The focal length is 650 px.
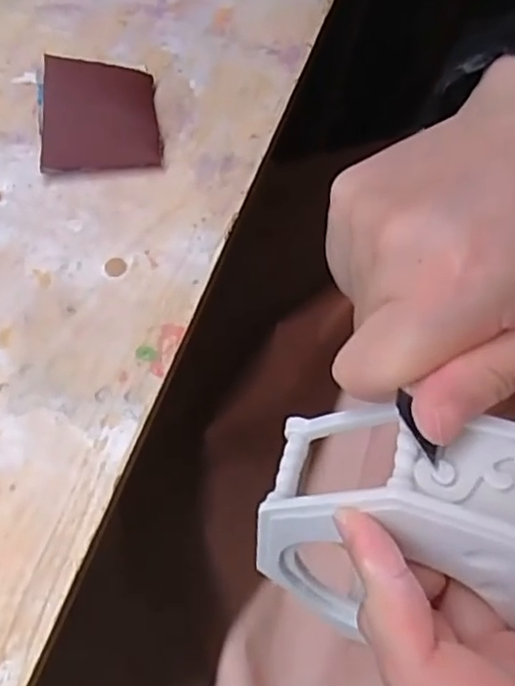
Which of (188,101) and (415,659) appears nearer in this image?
(415,659)

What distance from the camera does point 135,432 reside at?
0.707ft

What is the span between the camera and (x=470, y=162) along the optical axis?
7.53 inches

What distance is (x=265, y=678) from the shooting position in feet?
1.041

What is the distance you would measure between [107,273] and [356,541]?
12.4cm

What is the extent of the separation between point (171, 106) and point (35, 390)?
0.130 meters

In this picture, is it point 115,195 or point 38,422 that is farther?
point 115,195

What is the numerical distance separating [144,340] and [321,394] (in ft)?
0.625

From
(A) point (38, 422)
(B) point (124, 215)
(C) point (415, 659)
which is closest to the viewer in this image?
(C) point (415, 659)

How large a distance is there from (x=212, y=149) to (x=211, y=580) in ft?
0.699

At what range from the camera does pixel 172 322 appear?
229 mm

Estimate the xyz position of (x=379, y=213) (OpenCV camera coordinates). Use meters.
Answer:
(0.034, -0.038, 0.192)

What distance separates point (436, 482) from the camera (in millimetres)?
182

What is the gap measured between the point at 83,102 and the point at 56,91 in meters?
0.012

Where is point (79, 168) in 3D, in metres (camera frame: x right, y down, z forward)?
(-0.070, -0.069, 0.242)

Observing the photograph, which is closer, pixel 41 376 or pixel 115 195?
pixel 41 376

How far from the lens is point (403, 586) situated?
171mm

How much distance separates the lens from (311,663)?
31.5cm

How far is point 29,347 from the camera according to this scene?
22.1cm

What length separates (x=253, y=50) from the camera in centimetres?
27.5

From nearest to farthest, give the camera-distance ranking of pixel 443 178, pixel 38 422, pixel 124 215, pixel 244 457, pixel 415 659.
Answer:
pixel 415 659, pixel 443 178, pixel 38 422, pixel 124 215, pixel 244 457

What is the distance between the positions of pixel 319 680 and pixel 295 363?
0.163 metres

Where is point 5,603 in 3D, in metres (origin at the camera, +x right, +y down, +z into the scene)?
(-0.077, 0.078, 0.194)
